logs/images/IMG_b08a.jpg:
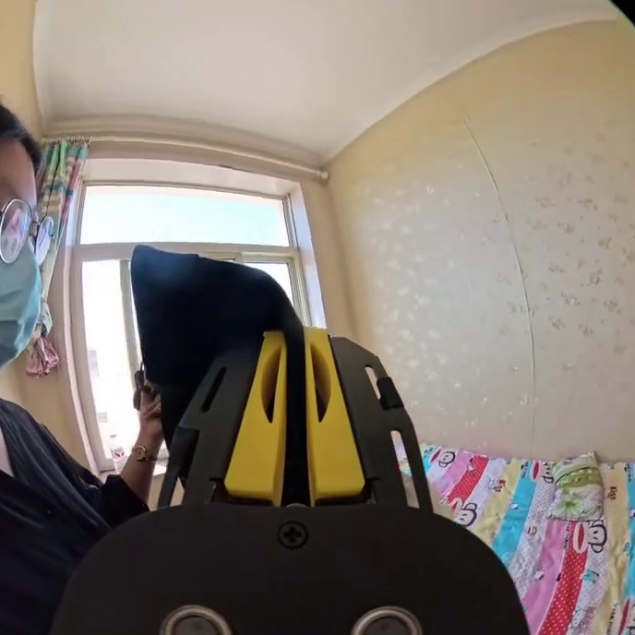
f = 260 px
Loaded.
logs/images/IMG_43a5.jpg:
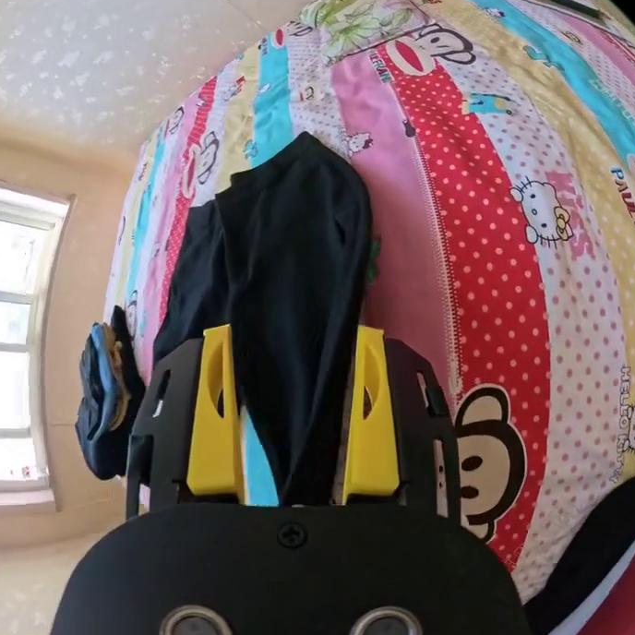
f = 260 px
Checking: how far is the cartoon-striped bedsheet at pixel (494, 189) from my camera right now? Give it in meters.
0.28
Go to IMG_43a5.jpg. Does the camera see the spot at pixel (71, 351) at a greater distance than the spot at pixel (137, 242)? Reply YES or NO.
YES
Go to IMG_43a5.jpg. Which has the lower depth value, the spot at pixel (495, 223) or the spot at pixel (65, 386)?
spot at pixel (495, 223)
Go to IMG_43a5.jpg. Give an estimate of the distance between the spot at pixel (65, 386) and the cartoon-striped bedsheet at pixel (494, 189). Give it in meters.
1.94
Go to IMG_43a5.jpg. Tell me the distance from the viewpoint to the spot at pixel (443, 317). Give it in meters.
0.29
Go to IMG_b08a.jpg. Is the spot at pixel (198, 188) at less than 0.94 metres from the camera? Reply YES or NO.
NO
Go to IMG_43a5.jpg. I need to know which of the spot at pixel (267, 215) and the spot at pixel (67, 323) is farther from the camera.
spot at pixel (67, 323)
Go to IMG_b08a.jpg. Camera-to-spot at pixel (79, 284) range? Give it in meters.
1.26
